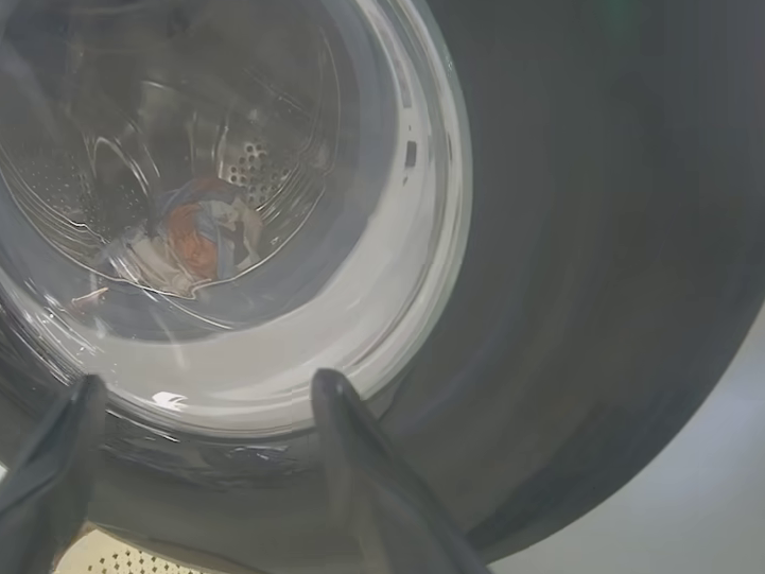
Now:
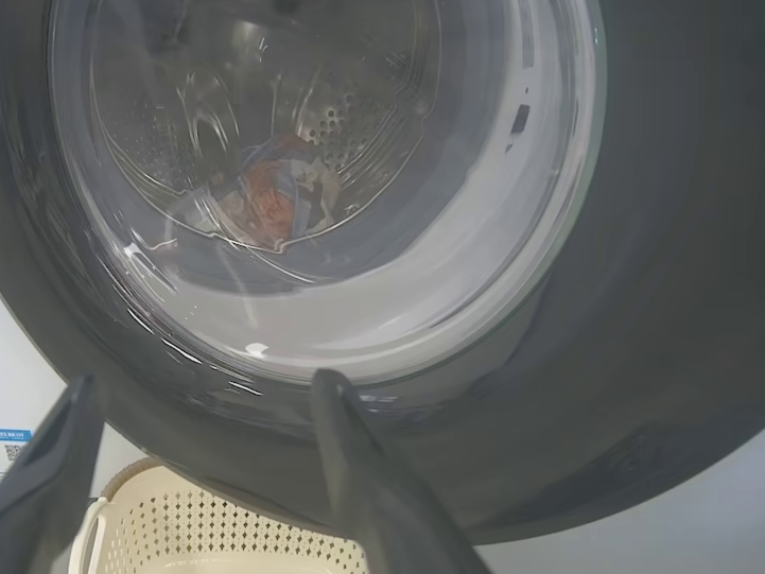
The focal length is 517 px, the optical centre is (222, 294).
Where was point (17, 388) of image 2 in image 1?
out of view
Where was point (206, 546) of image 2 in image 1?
out of view
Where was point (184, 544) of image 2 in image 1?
out of view
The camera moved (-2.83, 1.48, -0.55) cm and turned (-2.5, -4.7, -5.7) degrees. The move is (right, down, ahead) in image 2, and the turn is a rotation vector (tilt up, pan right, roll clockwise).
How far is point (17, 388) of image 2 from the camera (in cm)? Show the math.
In image 1: out of view, so can't triangulate
Depth by eye ≈ 49.0 cm
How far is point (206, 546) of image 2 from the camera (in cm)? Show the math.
In image 1: out of view, so can't triangulate
Depth by eye ≈ 54.7 cm
